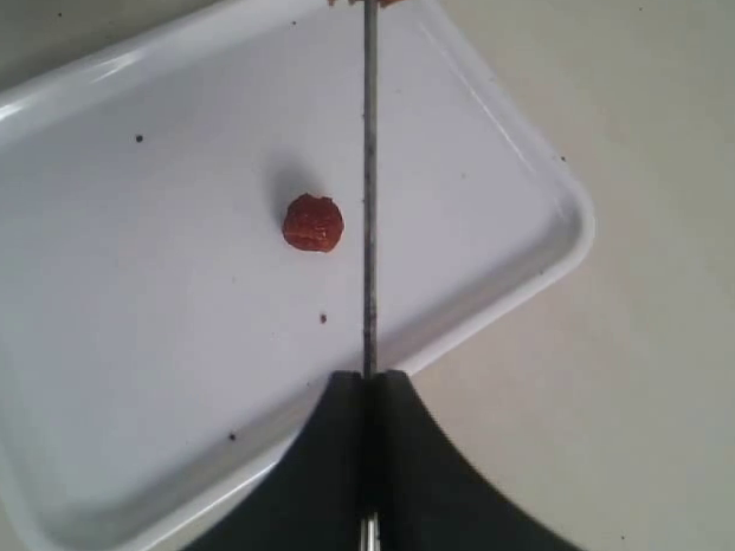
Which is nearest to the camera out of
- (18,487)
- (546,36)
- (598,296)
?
(18,487)

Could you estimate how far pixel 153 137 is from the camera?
0.258 metres

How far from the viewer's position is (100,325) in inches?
9.16

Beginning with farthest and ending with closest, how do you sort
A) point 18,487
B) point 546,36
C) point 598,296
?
point 546,36, point 598,296, point 18,487

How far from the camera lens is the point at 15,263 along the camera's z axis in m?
0.236

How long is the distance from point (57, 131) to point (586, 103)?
24.9cm

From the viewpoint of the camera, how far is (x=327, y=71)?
278 millimetres

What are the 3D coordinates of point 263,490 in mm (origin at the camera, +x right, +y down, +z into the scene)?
(-13, 28, 77)

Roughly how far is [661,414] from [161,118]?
251 millimetres

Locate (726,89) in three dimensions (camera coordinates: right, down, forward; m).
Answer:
(0.186, -0.097, 0.303)

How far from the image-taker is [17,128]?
25.1 cm

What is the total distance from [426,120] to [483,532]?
235mm

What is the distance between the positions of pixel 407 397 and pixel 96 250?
186mm

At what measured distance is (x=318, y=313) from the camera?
0.243 metres

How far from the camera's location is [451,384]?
243 mm

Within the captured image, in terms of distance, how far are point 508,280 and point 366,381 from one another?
0.158 metres

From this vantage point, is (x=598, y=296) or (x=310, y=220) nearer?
(x=310, y=220)

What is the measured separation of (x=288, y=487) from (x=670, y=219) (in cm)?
25.7

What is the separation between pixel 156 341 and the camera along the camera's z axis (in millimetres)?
233

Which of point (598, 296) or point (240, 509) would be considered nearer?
point (240, 509)

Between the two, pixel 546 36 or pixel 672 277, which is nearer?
pixel 672 277

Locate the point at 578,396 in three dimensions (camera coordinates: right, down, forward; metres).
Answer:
(0.087, 0.050, 0.247)

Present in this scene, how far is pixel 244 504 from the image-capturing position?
7.4cm
